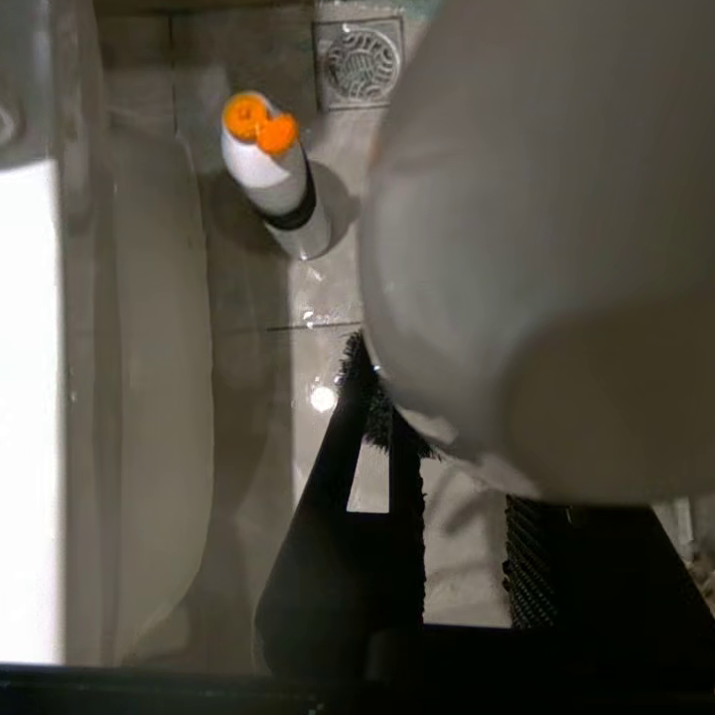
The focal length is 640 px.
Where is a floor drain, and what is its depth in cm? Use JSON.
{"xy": [358, 46], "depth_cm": 70.7}
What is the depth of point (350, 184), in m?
0.694
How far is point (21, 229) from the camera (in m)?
0.275
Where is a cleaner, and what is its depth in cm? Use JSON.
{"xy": [261, 150], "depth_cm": 44.0}
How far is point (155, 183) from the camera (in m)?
0.631
